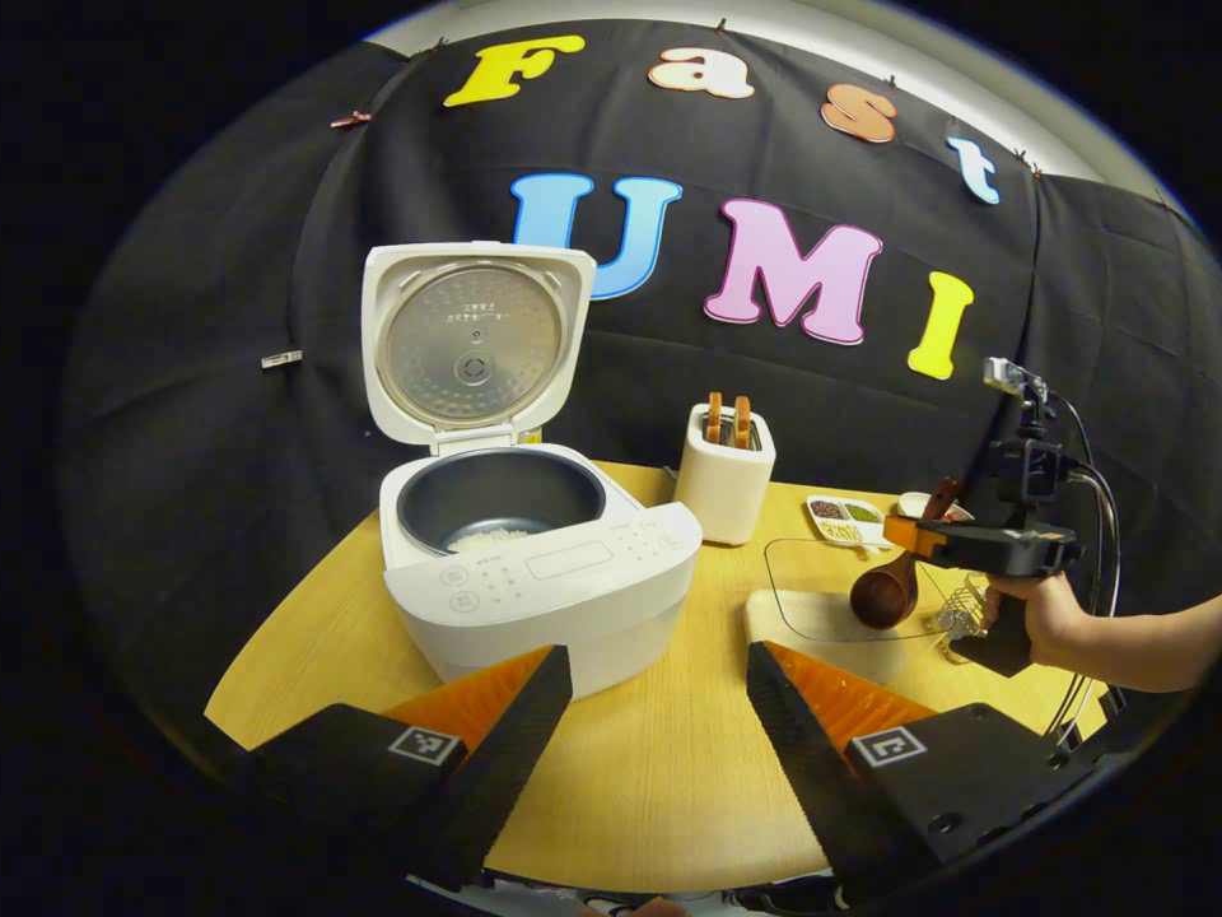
Prompt: From this photo, how wide is the white toaster?
Response: 120 mm.

Prompt: What's the camera depth reading for the white rice cooker?
Response: 210 mm.

Prompt: Depth estimate for the white toaster, please.
Response: 520 mm.

